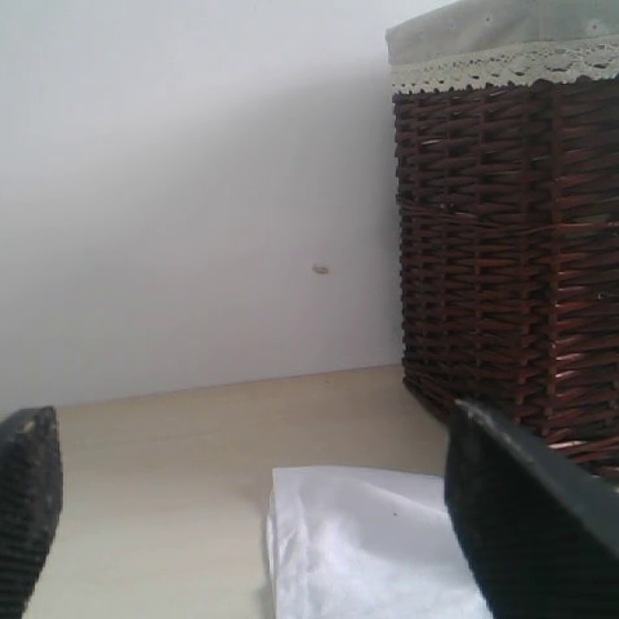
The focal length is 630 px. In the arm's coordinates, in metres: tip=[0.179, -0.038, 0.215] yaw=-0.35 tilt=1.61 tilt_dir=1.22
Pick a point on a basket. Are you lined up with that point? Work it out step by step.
Basket: at (530, 161)
Where the gripper would land, going straight down: below the picture
Error right in the picture ≈ 0.189 m
Error up in the picture ≈ 0.329 m
Picture right, in the arm's axes = (cos(yaw), sin(yaw)) = (cos(-0.35), sin(-0.35)) = (0.939, -0.343)
Picture up, in the arm's axes = (-sin(yaw), cos(yaw)) = (0.343, 0.939)
Move = error right · picture right + error up · picture up = 0.189 · (0.939, -0.343) + 0.329 · (0.343, 0.939) = (0.290, 0.244) m
New position = tip + move = (0.179, -0.038) + (0.290, 0.244) = (0.469, 0.206) m
Distance to move = √(0.290² + 0.244²) = 0.379 m
Lined up (within 0.02 m)? 0.379 ≥ 0.02, so no
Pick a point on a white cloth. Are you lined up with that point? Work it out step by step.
White cloth: at (476, 44)
Where the gripper would land, going straight down: below the picture
Error right in the picture ≈ 0.163 m
Error up in the picture ≈ 0.373 m
Picture right, in the arm's axes = (cos(yaw), sin(yaw)) = (cos(-0.35), sin(-0.35)) = (0.939, -0.343)
Picture up, in the arm's axes = (-sin(yaw), cos(yaw)) = (0.343, 0.939)
Move = error right · picture right + error up · picture up = 0.163 · (0.939, -0.343) + 0.373 · (0.343, 0.939) = (0.281, 0.294) m
New position = tip + move = (0.179, -0.038) + (0.281, 0.294) = (0.460, 0.256) m
Distance to move = √(0.281² + 0.294²) = 0.407 m
Lined up (within 0.02 m)? 0.407 ≥ 0.02, so no
